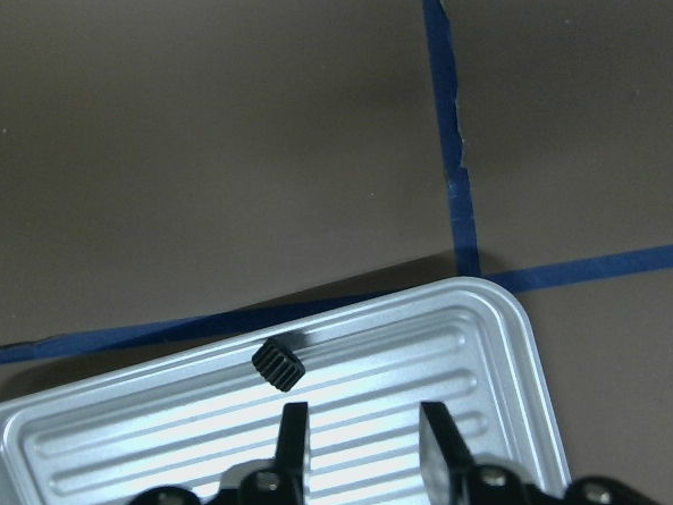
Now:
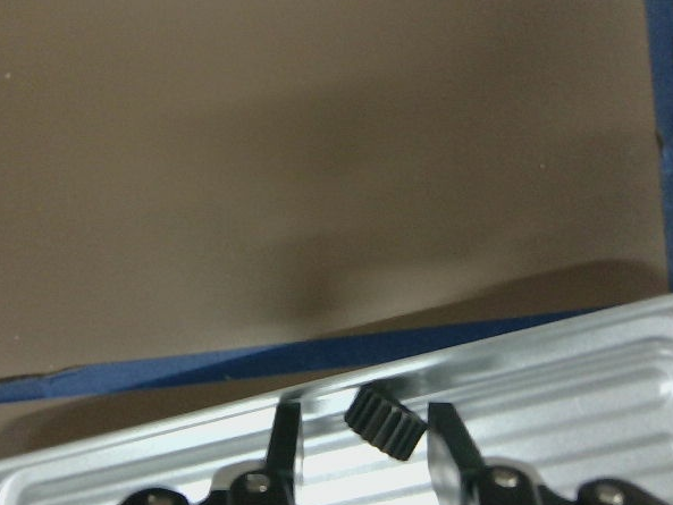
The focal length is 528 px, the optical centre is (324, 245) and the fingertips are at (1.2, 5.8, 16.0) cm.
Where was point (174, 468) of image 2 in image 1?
[132, 405]
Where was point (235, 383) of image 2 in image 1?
[172, 343]
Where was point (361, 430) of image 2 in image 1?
[262, 371]
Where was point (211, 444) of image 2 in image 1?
[159, 387]
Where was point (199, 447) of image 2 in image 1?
[150, 389]
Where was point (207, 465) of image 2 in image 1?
[155, 402]
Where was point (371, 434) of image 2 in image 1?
[267, 373]
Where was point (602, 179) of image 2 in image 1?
[411, 202]
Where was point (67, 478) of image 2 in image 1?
[54, 415]
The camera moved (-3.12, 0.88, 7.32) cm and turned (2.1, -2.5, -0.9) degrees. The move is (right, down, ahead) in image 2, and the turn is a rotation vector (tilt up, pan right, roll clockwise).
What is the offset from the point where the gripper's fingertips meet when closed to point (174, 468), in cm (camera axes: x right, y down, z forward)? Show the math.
Same point in image 1: (132, 405)
Lens distortion: small
Without the rotation = (132, 405) rotated by (-2.1, 2.5, 0.9) degrees = (153, 421)
Disparity in y = 421 − 468 = -47 px
Pixels from centre = 421 − 245 = 176 px
Depth = (focal length × move down − pixels from centre × move ahead) / disparity = (528 × 0.88 − 176 × 7.32) / (-47) = (464.64 − 1288.32) / (-47) = -823.68 / (-47) = 17.5 cm
Right of the camera = (x − centre x) × depth / focal length = (174 − 324) × 17.5 / 528 = -5.0 cm
Down from the camera = (y − centre y) × depth / focal length = (468 − 245) × 17.5 / 528 = 7.4 cm
From the fingertips = (right, down, depth) − fingertips = (-5.0, 7.4, 17.5) − (1.2, 5.8, 16.0) = (-6.2, 1.6, 1.5) cm
Between the fingers? no
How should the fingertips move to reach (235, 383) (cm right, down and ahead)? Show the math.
Same point in image 1: (172, 343)
Lens distortion: small
Without the rotation = (172, 343) rotated by (-2.1, 2.5, 0.9) degrees = (194, 360)
Disparity in x = 194 − 235 = -41 px
Pixels from centre = 194 − 324 = -130 px
Depth = (focal length × move right − pixels from centre × move ahead) / disparity = (528 × (-3.12) − (-130) × 7.32) / (-41) = (-1647.36 − (-951.6)) / (-41) = -695.76 / (-41) = 17.0 cm
Right of the camera = (x − centre x) × depth / focal length = (235 − 324) × 17.0 / 528 = -2.9 cm
Down from the camera = (y − centre y) × depth / focal length = (383 − 245) × 17.0 / 528 = 4.4 cm
From the fingertips = (right, down, depth) − fingertips = (-2.9, 4.4, 17.0) − (1.2, 5.8, 16.0) = (-4.1, -1.4, 1.0) cm
Between the fingers? maybe
